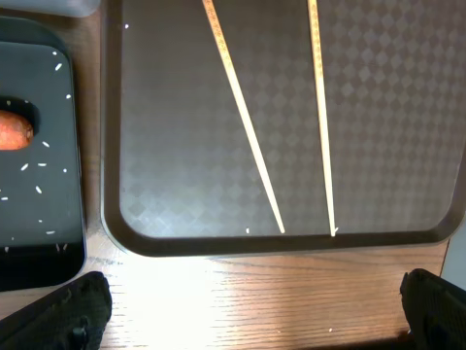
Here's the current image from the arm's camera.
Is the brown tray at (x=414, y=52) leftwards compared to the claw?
no
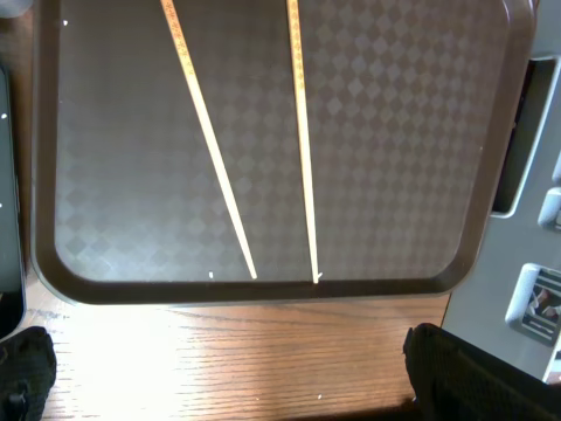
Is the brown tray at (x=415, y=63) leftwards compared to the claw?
no
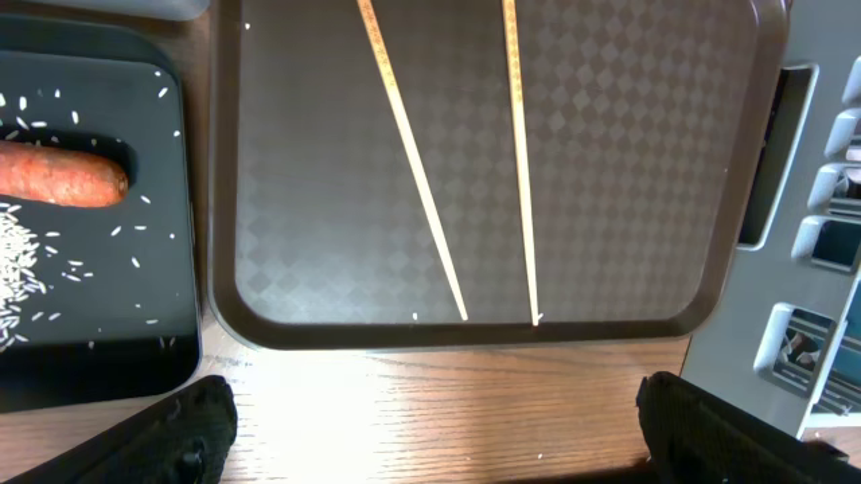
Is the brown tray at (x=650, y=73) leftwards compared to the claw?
no
